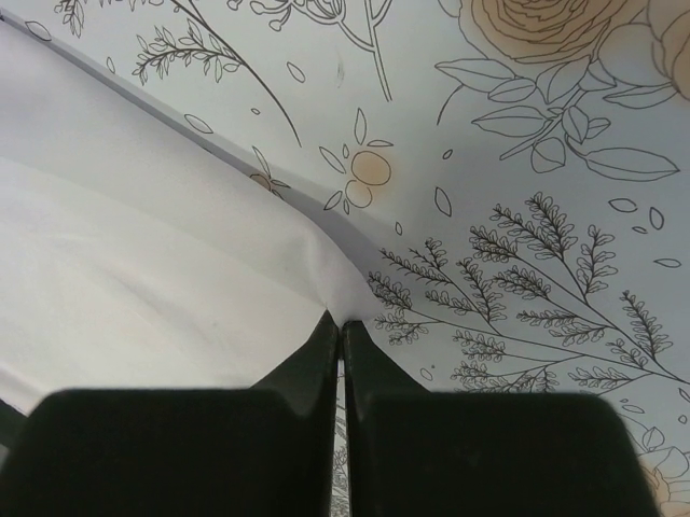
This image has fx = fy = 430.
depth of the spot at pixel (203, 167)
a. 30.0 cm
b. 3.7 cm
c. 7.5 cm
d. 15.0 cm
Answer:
d. 15.0 cm
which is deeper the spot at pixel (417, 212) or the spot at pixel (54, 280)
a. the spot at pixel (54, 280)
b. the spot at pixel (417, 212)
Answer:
a. the spot at pixel (54, 280)
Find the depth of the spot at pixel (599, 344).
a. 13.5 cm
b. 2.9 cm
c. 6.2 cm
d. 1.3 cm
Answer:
a. 13.5 cm
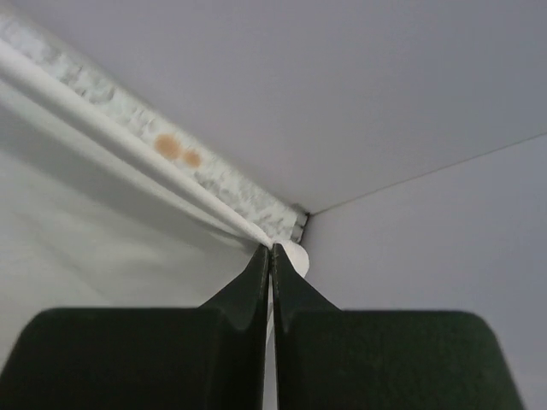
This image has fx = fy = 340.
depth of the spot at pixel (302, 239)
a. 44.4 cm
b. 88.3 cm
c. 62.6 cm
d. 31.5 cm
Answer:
c. 62.6 cm
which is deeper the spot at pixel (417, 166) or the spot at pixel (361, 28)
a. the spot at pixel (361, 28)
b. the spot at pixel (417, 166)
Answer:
b. the spot at pixel (417, 166)
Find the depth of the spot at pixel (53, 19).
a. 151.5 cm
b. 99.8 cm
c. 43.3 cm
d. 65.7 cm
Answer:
c. 43.3 cm
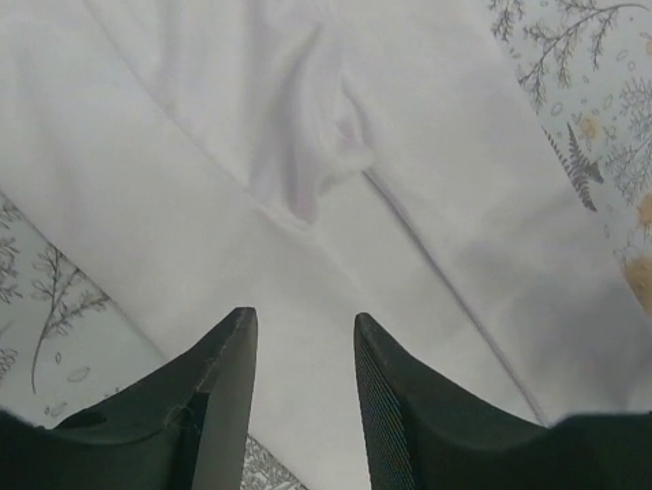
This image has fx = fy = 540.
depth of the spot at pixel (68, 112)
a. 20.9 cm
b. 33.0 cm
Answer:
a. 20.9 cm
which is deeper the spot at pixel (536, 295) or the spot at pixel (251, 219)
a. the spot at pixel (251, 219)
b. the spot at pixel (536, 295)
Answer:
b. the spot at pixel (536, 295)
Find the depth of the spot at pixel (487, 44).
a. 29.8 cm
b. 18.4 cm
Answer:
a. 29.8 cm
